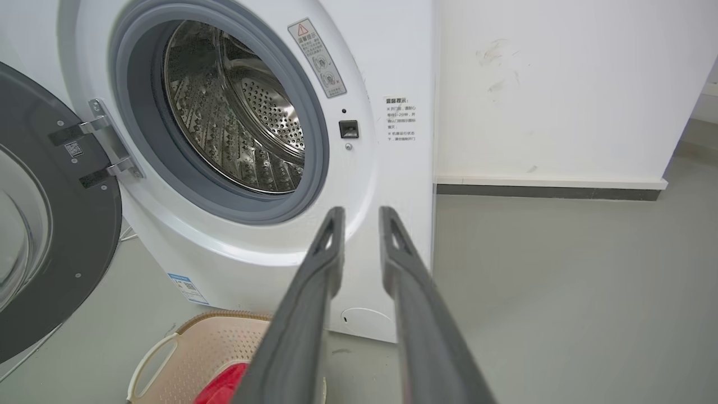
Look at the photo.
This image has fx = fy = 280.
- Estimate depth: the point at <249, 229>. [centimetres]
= 49.8
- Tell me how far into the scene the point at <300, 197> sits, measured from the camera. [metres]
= 0.411
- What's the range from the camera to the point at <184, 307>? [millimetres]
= 743
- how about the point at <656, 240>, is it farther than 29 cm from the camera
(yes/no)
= yes
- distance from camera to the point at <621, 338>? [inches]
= 20.5
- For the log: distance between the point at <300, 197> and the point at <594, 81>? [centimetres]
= 81.8
